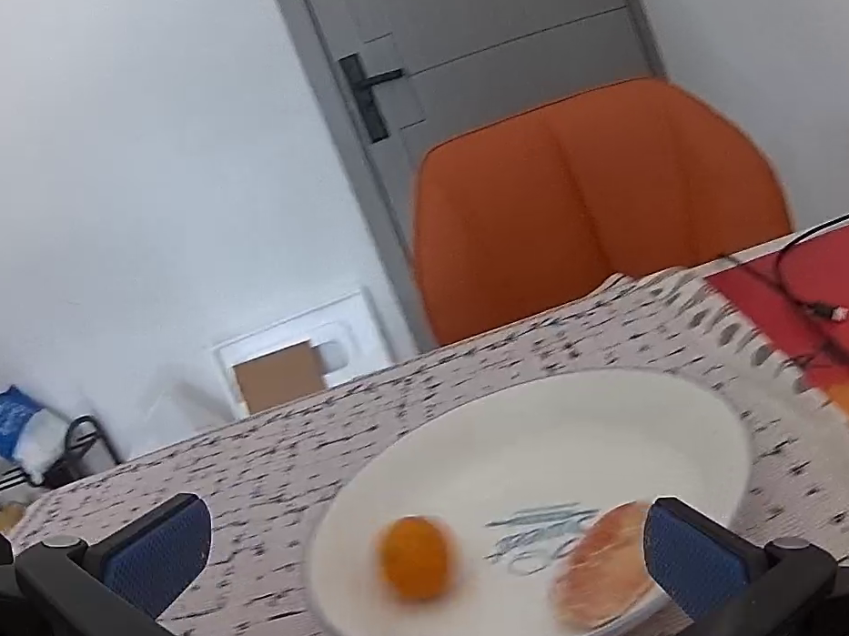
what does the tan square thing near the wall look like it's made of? it looks like it's made of cardboard.
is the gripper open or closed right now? it's open
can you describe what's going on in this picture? a gripper is held over a table covered with a white cloth with dark dashes, where a white oval plate holds a small round orange item and a pinkish-orange piece that looks like fruit. an orange chair sits on the far side of the table, with a grey door and a white wall behind it. there's also a black cable lying on something red at the right.
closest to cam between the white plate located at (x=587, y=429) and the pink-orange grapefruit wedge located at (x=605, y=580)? The pink-orange grapefruit wedge.
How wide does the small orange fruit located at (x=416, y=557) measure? About 3.5 cm.
